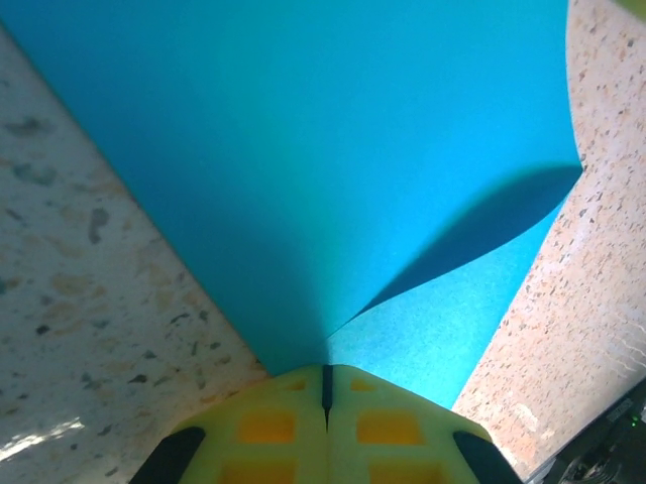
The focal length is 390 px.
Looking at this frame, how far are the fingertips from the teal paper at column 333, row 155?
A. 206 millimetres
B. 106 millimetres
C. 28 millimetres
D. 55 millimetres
D
